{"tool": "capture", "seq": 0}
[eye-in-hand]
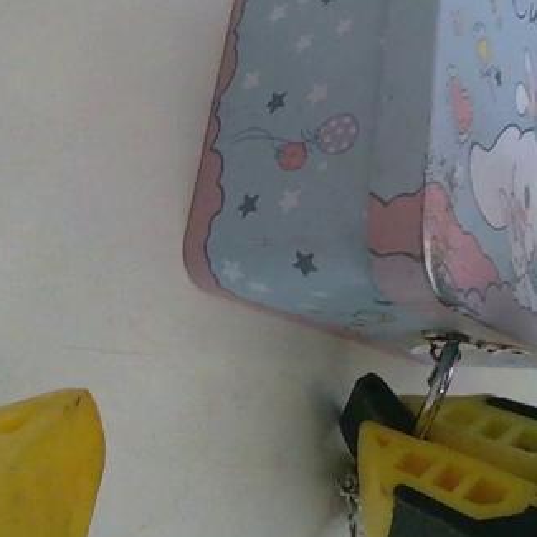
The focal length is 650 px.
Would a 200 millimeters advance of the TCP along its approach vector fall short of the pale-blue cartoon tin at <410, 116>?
Nope
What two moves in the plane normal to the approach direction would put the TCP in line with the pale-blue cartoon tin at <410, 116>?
Right by 17 millimeters; up by 20 millimeters
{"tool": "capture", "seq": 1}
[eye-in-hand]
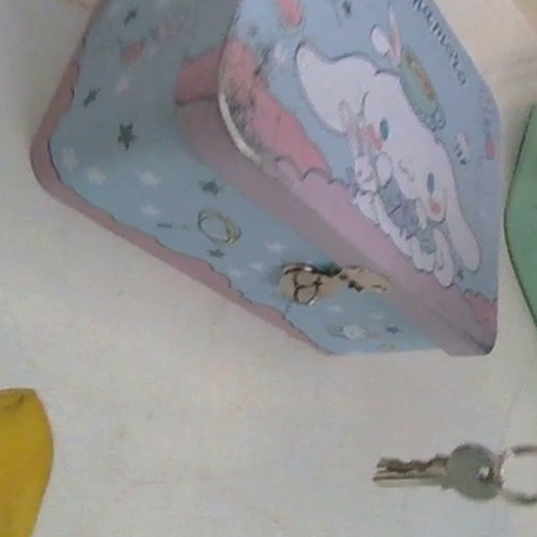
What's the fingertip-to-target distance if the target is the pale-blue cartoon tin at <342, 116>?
111 millimeters
